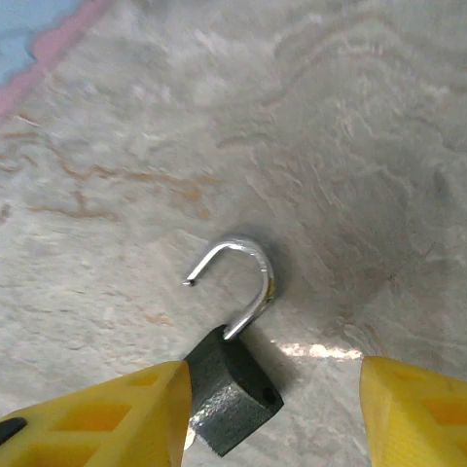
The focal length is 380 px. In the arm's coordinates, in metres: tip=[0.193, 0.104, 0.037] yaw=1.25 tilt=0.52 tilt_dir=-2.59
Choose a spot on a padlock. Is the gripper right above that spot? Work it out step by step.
Padlock: at (232, 394)
Going straight down, the gripper lands at: (308, 339)
Error right in the image ≈ -0.019 m
Error up in the image ≈ -0.015 m
Image right, in the arm's axes = (cos(yaw), sin(yaw)) = (cos(1.25), sin(1.25)) = (0.315, 0.949)
Image up, in the arm's axes = (-sin(yaw), cos(yaw)) = (-0.949, 0.315)
Move = error right × image right + error up × image up = -0.019 × (0.315, 0.949) + (-0.015) × (-0.949, 0.315) = (0.008, -0.023) m
New position = tip + move = (0.193, 0.104) + (0.008, -0.023) = (0.201, 0.081) m
Length of the move = √(0.008² + (-0.023)²) = 0.024 m
Lined up (within 0.02 m)? 0.024 ≥ 0.02, so no
